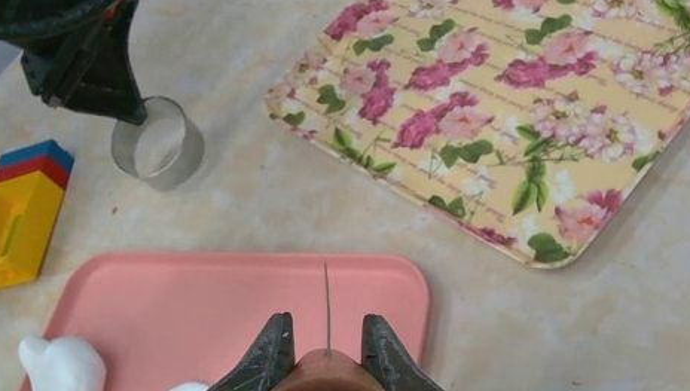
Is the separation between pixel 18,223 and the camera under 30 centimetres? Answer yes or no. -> No.
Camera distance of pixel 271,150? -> Roughly 52.7 centimetres.
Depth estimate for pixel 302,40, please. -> Looks like 59.0 centimetres.
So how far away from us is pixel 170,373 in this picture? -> Somewhere near 43.9 centimetres.
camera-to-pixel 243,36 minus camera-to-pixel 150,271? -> Pixel 243,36 sits 12.6 centimetres further back.
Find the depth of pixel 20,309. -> It's 54.0 centimetres away.
